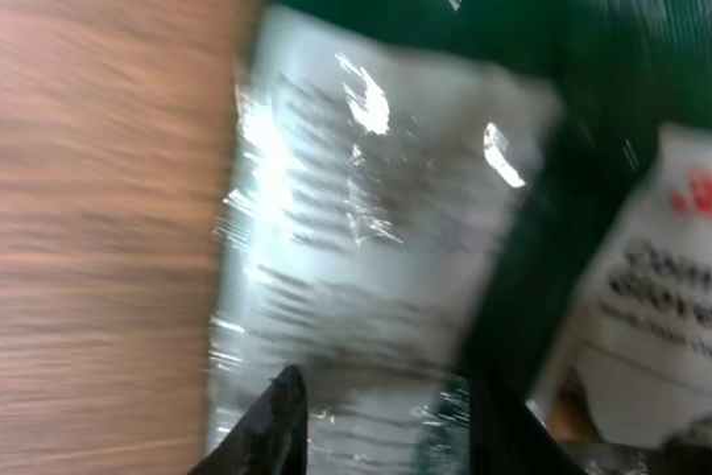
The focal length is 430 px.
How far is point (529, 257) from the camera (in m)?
0.106
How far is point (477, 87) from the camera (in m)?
0.090
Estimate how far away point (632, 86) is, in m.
0.099
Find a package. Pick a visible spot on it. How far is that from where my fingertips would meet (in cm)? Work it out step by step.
Where the fingertips would meet: pixel (395, 390), depth ~ 9.5 cm
Package: pixel (393, 129), depth ~ 8.9 cm
Forward = object depth - fingertip depth = 8.9 - 9.5 = -0.6 cm
Right of the fingertips ~ 0.0 cm
Down from the fingertips ~ -5.6 cm
Distance = sqrt(forward**2 + right**2 + down**2) = sqrt((-0.6)**2 + 0.0**2 + (-5.6)**2) = 5.6 cm
